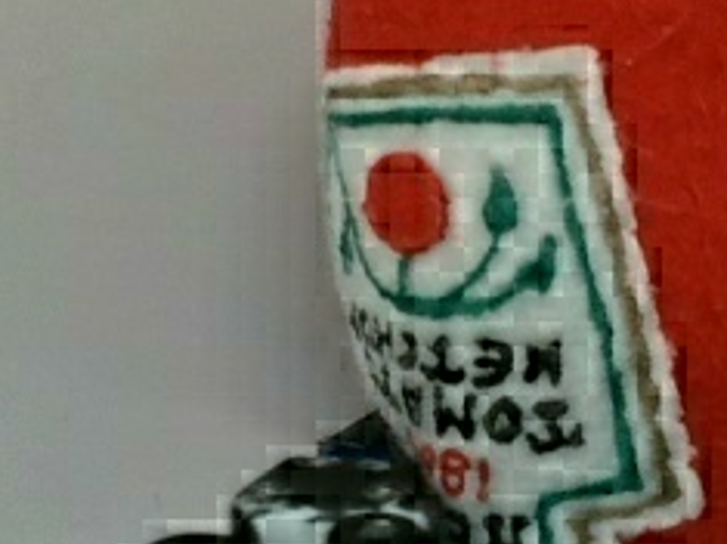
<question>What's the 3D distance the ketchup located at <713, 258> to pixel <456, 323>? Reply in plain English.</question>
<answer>The real-world distance between the ketchup located at <713, 258> and pixel <456, 323> is approximately 1.2 inches.</answer>
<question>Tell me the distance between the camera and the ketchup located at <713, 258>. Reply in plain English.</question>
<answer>The camera sees the ketchup located at <713, 258> at a depth of 4.3 inches.</answer>
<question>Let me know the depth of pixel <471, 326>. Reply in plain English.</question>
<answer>In camera coordinates, pixel <471, 326> has a depth of 4.5 inches.</answer>
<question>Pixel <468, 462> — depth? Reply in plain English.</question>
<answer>In this image, the depth of pixel <468, 462> is roughly 4.7 inches.</answer>
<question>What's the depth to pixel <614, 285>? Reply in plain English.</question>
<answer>The camera is separated from pixel <614, 285> by 4.3 inches.</answer>
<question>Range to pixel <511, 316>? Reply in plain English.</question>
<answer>In camera coordinates, pixel <511, 316> has a depth of 4.4 inches.</answer>
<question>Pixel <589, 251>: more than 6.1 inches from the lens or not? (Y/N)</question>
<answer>N</answer>
